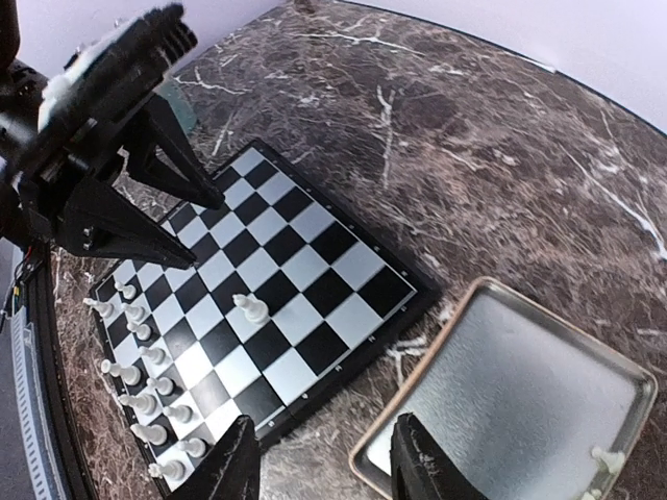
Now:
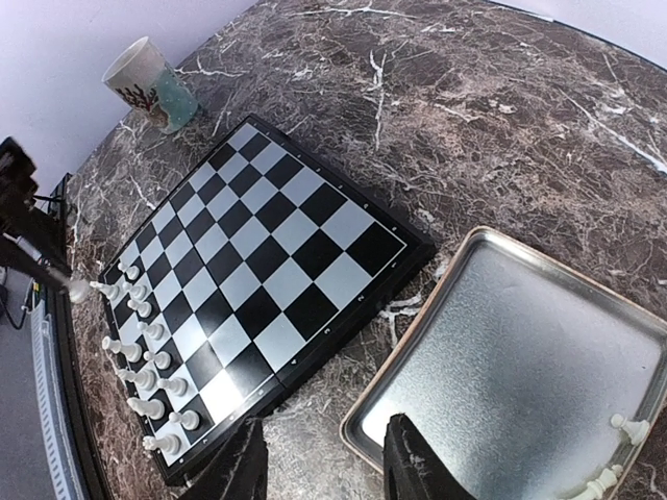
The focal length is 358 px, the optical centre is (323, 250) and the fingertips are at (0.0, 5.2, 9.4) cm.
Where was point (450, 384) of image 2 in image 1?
[452, 420]
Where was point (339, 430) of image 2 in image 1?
[347, 460]
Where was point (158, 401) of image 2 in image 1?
[160, 427]
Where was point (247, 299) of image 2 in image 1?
[256, 332]
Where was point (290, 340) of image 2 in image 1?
[301, 374]
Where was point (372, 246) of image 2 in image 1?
[383, 288]
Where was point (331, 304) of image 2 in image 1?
[343, 343]
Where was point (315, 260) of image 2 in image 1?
[326, 298]
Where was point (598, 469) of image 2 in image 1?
[578, 494]
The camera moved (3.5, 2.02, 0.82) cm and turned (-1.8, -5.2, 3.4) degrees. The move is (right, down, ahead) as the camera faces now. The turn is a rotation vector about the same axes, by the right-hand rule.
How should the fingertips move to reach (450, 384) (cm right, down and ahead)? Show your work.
Match in image 1: (452, 420)
Lens distortion: too large to triangulate
Depth: about 20.2 cm
Right of the camera: about 7.9 cm
Down from the camera: about 8.3 cm
From the fingertips = (right, down, depth) - fingertips = (7.9, 8.3, 20.2) - (0.0, 5.2, 9.4) = (7.9, 3.1, 10.8) cm
Between the fingers? no
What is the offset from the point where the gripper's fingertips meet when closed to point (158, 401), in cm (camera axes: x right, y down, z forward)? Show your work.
Match in image 1: (160, 427)
Lens distortion: large, but it has little effect on this depth
With the camera's turn undone = (160, 427) rotated by (1.8, 5.2, -3.4) degrees = (210, 415)
Shift in x = 210 - 158 = 52 px
Pixels from centre = 210 - 323 = -113 px
Depth = (focal length * move right - pixels from centre * move ahead) / shift = (358 * 3.5 - (-113) * 0.82) / 52 = (1253 - (-92.66)) / 52 = 1345.66 / 52 = 25.9 cm
Right of the camera: about -13.8 cm
Down from the camera: about 12.6 cm
From the fingertips = (right, down, depth) - fingertips = (-13.8, 12.6, 25.9) - (0.0, 5.2, 9.4) = (-13.8, 7.4, 16.5) cm
Between the fingers? no
